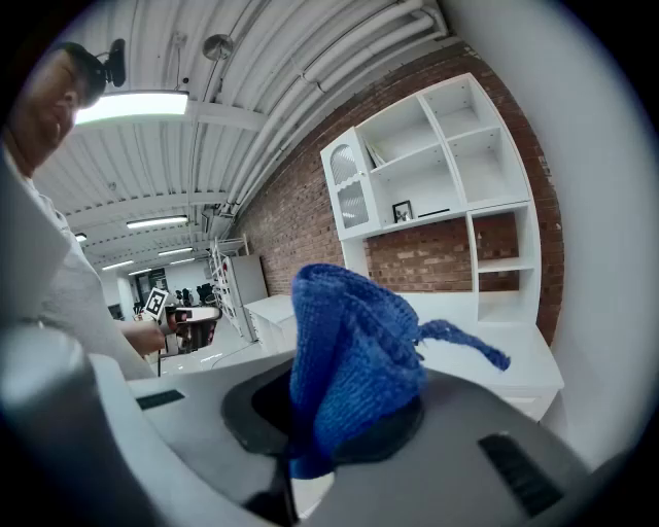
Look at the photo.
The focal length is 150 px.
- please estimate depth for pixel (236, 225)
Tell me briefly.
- Looks like 11.0 feet.
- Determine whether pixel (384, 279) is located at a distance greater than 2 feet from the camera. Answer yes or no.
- yes
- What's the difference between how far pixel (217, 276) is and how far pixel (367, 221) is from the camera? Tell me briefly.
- 6.6 feet farther.
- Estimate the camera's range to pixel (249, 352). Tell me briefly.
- Depth: 6.6 feet.
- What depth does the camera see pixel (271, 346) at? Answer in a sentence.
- It's 5.4 feet away.
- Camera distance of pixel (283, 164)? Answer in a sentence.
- I'd estimate 5.7 feet.
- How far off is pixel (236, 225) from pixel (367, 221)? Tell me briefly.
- Close to 11.9 feet.
